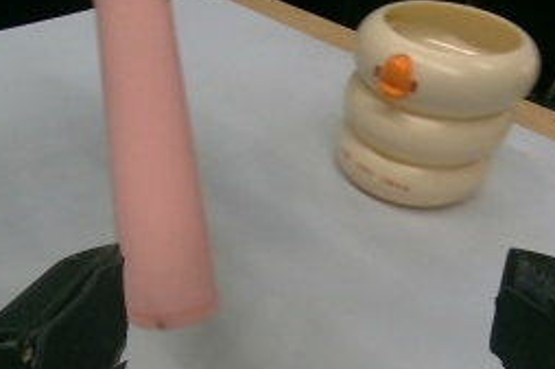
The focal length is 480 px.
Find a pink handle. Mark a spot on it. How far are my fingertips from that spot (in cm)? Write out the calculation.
Where the fingertips would meet: pixel (299, 276), depth: about 11.2 cm
Pink handle: pixel (171, 289), depth: about 14.5 cm
Ahead = object depth - fingertip depth = 14.5 - 11.2 = 3.3 cm
Right of the fingertips: about -3.6 cm
Down from the fingertips: about 0.6 cm
Distance = sqrt(ahead^2 + right^2 + down^2) = sqrt(3.3^2 + (-3.6)^2 + 0.6^2) = 4.9 cm
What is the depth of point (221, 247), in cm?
27.0
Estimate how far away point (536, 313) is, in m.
0.084
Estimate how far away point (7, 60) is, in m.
0.417
